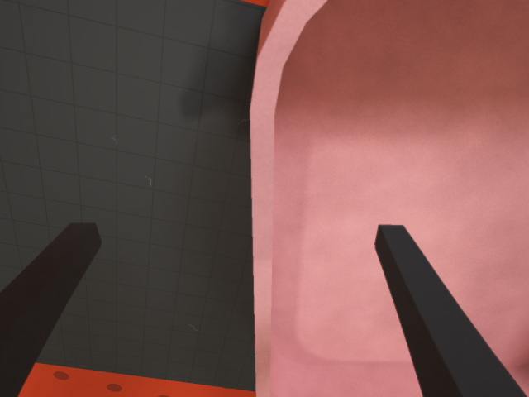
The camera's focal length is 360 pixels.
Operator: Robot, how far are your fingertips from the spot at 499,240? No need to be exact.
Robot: around 15 centimeters
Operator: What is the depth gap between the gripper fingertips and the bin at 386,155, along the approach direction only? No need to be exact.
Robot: around 7 centimeters
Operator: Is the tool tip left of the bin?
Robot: yes
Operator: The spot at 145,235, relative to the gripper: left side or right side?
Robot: left
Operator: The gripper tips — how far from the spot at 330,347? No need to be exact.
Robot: around 17 centimeters
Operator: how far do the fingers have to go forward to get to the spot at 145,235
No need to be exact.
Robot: around 7 centimeters
